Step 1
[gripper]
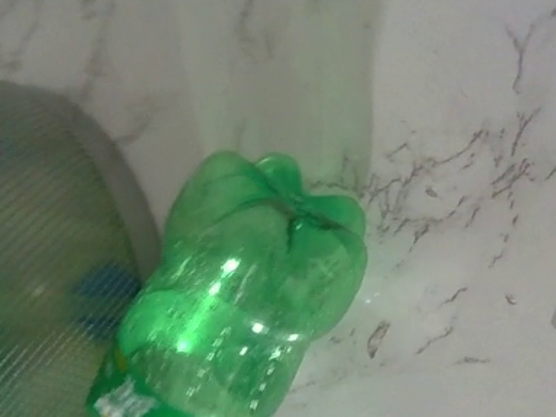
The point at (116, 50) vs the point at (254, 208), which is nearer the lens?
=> the point at (254, 208)
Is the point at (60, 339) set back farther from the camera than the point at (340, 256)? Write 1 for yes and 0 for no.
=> 1
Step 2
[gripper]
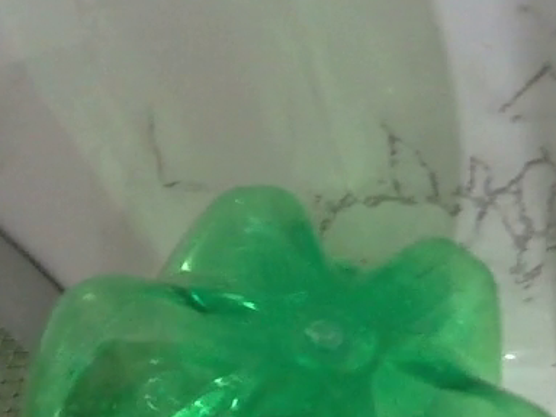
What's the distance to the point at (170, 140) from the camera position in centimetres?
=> about 10.5 cm
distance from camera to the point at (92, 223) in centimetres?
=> about 12.8 cm
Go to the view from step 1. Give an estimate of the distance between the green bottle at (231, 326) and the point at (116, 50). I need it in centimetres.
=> about 15.1 cm
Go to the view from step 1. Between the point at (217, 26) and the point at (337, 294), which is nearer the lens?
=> the point at (337, 294)
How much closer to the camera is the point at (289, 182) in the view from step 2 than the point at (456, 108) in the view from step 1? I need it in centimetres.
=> 7.8 cm
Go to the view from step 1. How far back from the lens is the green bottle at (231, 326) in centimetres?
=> about 16.1 cm
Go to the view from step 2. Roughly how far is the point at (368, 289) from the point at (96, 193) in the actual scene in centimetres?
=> about 7.5 cm
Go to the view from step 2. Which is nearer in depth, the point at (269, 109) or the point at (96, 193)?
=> the point at (269, 109)
